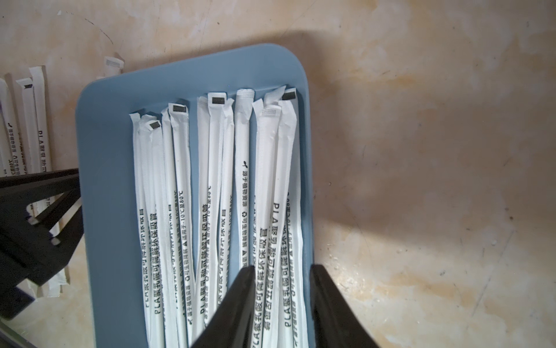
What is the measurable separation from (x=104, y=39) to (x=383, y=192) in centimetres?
30.0

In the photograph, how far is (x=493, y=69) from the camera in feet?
0.40

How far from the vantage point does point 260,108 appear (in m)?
0.15

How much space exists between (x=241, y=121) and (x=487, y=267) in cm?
19.4

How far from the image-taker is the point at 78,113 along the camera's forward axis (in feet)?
0.51

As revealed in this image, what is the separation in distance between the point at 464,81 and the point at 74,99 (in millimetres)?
361

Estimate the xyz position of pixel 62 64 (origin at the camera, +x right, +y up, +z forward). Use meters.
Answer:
(-0.245, 0.113, 0.219)

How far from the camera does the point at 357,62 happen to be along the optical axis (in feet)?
0.46

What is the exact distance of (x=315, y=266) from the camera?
9.5 cm

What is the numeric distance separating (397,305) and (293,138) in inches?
5.32

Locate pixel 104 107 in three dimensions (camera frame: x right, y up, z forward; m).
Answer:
(-0.150, 0.052, 0.167)

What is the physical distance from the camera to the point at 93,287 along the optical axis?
16.2cm

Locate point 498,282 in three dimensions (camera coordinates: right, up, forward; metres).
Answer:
(0.141, -0.067, 0.125)

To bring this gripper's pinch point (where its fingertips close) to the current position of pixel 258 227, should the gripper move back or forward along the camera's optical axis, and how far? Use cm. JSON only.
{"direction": "forward", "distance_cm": 5.6}

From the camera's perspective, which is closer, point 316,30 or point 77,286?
point 316,30

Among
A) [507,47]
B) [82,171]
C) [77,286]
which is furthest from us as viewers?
[77,286]

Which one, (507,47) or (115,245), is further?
(115,245)

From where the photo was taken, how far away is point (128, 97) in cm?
16.9

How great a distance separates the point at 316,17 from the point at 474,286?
0.676 ft

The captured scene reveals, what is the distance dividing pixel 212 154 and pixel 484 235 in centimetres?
20.2

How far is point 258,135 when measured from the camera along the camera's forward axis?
15.2cm

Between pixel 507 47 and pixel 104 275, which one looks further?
pixel 104 275

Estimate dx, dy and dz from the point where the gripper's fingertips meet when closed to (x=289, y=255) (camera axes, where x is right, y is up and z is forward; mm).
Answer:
(7, -10, 57)

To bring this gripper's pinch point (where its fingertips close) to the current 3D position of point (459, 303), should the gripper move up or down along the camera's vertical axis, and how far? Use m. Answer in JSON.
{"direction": "down", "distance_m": 0.032}

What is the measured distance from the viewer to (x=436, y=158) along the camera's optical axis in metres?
0.13

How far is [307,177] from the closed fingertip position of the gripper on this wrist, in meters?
0.07

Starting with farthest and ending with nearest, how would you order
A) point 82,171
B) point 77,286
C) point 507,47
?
point 77,286 → point 82,171 → point 507,47
